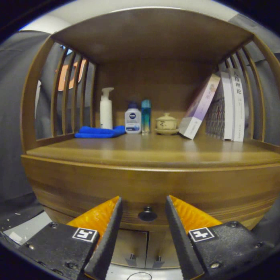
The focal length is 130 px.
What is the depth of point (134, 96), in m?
0.481
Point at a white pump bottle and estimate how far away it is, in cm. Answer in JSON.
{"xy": [106, 109], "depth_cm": 43.2}
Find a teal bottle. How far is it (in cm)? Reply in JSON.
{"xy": [145, 116], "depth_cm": 45.6}
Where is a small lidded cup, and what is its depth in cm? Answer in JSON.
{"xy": [166, 122], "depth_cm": 41.0}
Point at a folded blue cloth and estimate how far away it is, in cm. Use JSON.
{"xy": [100, 132], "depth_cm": 37.1}
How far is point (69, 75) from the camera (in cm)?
30.4
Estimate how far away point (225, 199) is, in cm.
15.0
